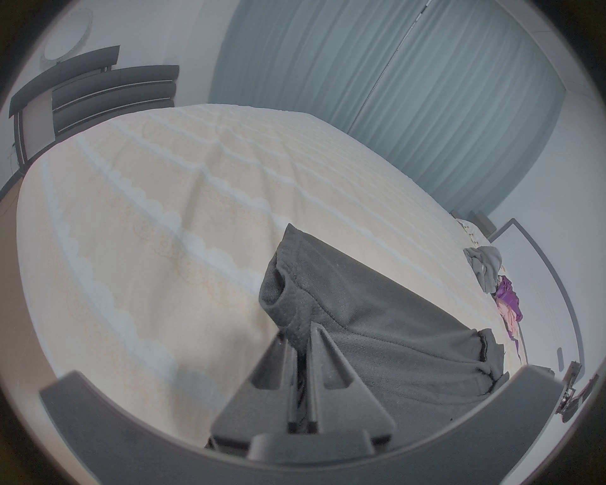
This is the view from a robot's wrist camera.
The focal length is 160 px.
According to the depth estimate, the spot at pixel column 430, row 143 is 1.05 meters from the camera.
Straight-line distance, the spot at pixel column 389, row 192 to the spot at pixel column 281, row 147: 0.33 meters.
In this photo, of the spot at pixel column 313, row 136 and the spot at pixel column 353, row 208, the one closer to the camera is the spot at pixel column 353, row 208.
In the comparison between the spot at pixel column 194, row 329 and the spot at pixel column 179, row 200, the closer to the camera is the spot at pixel column 194, row 329.
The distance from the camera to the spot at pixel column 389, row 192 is 0.44 meters.
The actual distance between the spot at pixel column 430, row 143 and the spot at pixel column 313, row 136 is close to 1.29 meters.
